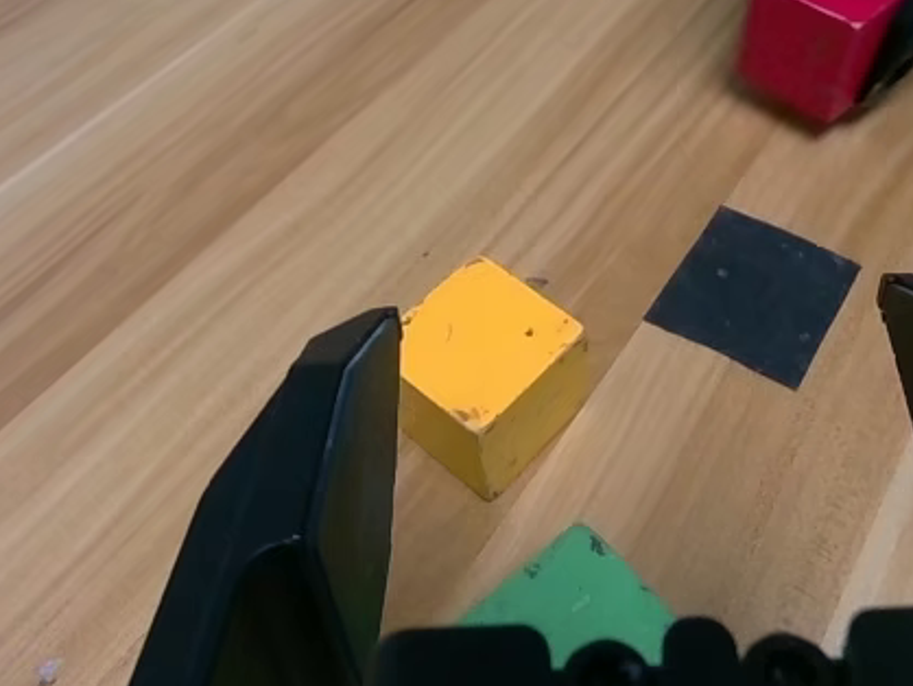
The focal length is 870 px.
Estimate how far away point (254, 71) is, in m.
0.338
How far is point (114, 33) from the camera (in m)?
0.352
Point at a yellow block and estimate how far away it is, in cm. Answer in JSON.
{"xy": [496, 379], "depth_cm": 20.6}
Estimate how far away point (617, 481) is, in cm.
23.1
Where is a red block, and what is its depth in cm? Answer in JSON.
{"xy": [826, 3], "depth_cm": 27.3}
